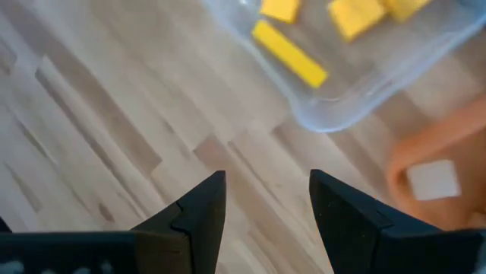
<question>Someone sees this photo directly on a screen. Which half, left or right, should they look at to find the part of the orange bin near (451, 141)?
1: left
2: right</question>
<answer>2: right</answer>
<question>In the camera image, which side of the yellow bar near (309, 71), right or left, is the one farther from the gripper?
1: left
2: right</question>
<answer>2: right</answer>
